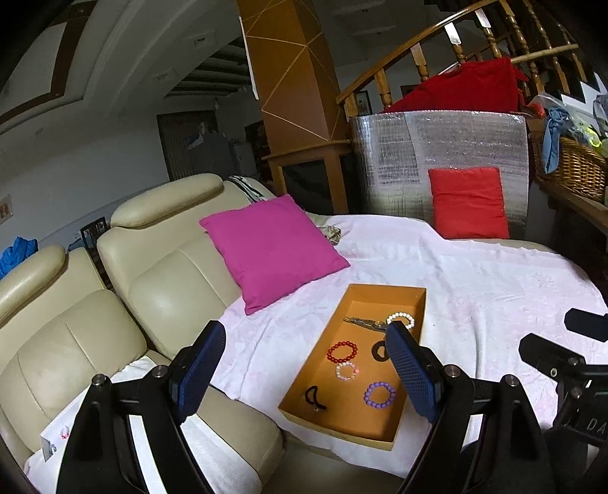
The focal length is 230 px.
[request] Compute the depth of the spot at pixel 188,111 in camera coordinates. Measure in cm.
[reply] 362 cm
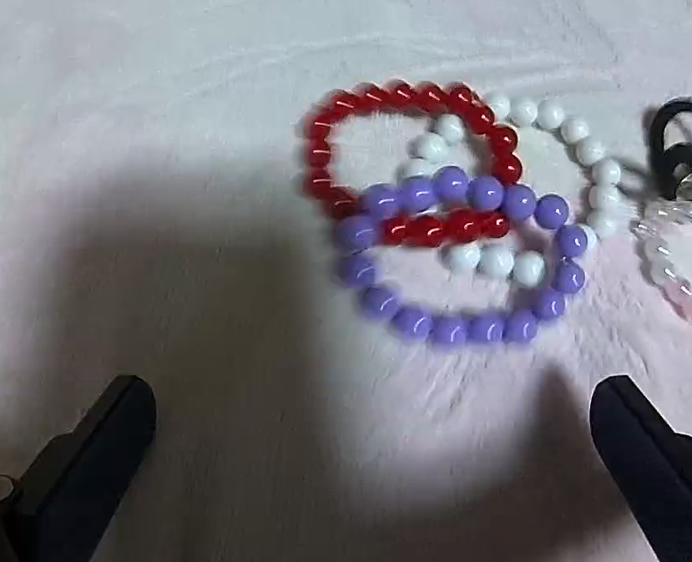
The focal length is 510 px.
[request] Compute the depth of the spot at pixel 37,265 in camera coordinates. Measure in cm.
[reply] 14 cm
